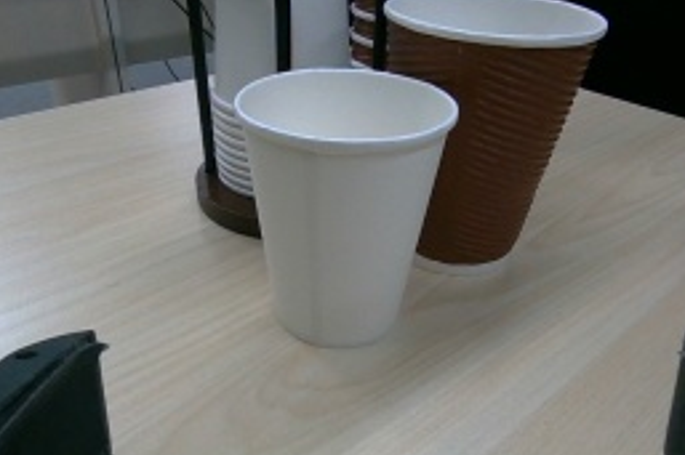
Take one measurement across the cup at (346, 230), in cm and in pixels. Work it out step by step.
True size ≈ 11.0 cm
Endpoints: (346, 70), (346, 344)
Apparent size = 344 − 70 = 274 px
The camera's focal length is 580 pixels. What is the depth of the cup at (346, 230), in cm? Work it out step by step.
Distance = focal length × true size ÷ apparent size = 580 × 11.0 ÷ 274 = 23.3 cm
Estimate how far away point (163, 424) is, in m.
0.197
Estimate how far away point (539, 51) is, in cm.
21.6
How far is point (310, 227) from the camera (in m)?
0.206
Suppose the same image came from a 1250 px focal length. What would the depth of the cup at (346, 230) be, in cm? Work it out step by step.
Distance = focal length × true size ÷ apparent size = 1250 × 11.0 ÷ 274 = 50.2 cm
